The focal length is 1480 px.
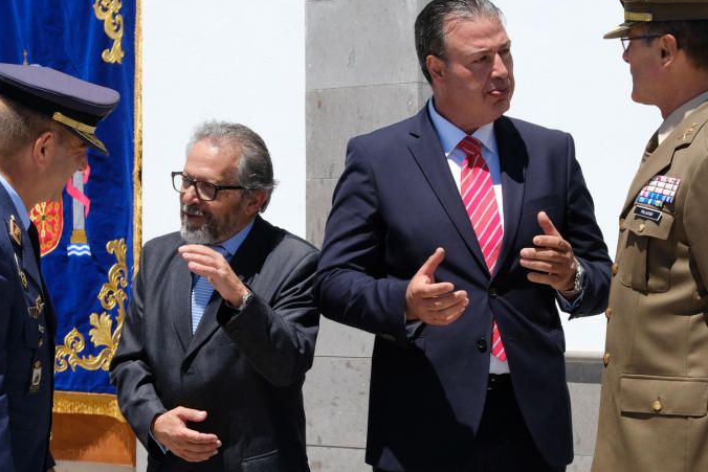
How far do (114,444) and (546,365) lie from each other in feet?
13.2

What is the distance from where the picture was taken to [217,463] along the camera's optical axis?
396 cm

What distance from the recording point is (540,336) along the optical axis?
3816mm

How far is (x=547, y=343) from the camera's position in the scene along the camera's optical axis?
3.83m

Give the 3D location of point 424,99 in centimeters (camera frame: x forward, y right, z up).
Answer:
(613, 29, 56)

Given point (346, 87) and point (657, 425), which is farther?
point (346, 87)

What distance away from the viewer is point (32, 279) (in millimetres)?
3513

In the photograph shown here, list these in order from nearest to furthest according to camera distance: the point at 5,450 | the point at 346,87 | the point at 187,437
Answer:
the point at 5,450 → the point at 187,437 → the point at 346,87

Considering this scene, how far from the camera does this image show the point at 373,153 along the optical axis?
13.0 ft

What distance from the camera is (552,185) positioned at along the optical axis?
3942 millimetres

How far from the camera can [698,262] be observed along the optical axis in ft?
10.9

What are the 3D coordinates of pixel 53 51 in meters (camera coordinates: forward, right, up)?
(7.63, -1.54, 0.94)

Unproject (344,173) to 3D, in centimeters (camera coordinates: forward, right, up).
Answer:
(400, -3, 17)

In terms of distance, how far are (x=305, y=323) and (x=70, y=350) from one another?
369cm

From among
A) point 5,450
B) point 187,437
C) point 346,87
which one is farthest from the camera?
point 346,87

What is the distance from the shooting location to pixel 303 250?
13.6ft

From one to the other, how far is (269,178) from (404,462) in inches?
35.6

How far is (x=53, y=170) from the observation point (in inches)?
140

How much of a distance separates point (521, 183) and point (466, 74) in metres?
0.32

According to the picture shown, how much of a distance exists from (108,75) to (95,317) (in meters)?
1.21

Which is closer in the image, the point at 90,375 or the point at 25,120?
the point at 25,120

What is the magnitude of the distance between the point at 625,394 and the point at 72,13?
4.81 m

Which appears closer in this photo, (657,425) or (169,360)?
(657,425)
